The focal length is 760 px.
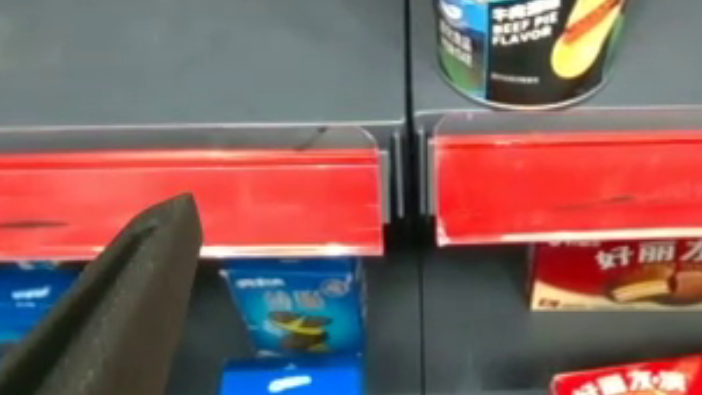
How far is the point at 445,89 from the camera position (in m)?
0.286

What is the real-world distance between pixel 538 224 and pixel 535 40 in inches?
2.87

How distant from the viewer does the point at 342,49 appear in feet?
0.955

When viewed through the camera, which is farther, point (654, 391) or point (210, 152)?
point (654, 391)

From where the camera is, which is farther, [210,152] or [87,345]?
[210,152]

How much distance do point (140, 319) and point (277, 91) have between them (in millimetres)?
190

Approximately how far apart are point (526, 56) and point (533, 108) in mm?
22

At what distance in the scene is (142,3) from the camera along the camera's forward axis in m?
0.316

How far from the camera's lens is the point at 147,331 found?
0.102 m

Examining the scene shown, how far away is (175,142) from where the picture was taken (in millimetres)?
282

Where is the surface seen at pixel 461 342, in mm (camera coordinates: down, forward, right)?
(133, 684, 102)

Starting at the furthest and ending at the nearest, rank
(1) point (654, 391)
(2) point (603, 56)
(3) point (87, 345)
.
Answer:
(1) point (654, 391)
(2) point (603, 56)
(3) point (87, 345)

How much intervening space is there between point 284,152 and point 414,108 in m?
0.050

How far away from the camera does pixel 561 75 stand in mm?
268

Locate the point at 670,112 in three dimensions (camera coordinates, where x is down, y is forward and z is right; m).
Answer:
(-0.032, 0.275, 0.120)

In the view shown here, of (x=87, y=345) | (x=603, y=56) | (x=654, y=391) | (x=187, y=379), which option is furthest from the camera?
(x=187, y=379)

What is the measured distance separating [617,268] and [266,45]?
0.454 metres

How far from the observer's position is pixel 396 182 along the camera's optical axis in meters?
0.291

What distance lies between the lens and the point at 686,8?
1.005 feet

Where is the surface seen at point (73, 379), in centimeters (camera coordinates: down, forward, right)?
(2.0, 8.7, -3.0)

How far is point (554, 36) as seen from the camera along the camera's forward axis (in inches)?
10.10

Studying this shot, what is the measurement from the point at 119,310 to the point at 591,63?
8.54 inches

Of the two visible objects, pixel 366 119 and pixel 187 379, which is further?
pixel 187 379
